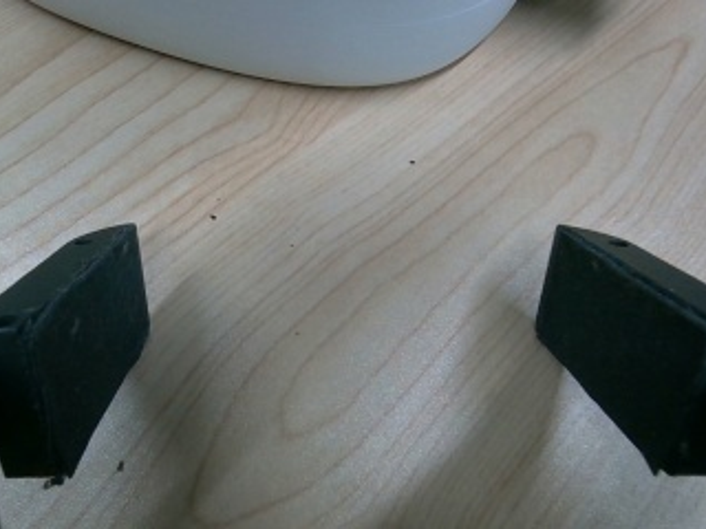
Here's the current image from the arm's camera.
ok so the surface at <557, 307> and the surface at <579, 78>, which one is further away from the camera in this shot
The surface at <579, 78>.
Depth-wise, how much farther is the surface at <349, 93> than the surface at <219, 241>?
Around 2.1 cm.
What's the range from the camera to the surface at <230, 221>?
Around 10.9 cm.
